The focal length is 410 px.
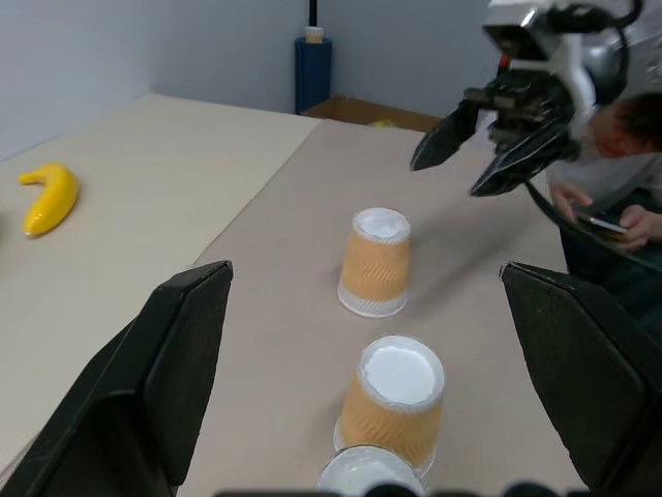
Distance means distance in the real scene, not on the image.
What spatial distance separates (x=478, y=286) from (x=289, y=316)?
19.6 cm

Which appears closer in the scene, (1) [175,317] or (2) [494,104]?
(1) [175,317]

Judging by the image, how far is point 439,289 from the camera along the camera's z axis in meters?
0.412

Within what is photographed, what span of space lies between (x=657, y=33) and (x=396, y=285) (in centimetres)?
25.9

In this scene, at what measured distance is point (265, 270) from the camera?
0.427 meters

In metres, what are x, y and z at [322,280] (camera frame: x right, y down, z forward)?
(-0.009, 0.031, 0.417)

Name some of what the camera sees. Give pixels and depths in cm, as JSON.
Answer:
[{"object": "seated person", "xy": [622, 176], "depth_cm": 91.5}]

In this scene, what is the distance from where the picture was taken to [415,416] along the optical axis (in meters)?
0.227

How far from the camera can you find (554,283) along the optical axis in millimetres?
81

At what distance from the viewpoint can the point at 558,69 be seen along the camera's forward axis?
10.57 inches

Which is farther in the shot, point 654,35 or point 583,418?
point 654,35

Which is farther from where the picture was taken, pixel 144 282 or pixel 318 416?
pixel 144 282

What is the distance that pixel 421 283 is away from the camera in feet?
1.376

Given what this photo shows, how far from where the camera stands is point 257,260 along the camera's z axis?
44.0 cm

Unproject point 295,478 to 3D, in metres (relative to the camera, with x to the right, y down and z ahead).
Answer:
(-0.023, 0.150, 0.265)

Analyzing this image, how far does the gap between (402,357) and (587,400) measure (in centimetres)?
18.0

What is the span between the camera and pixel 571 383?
0.075m
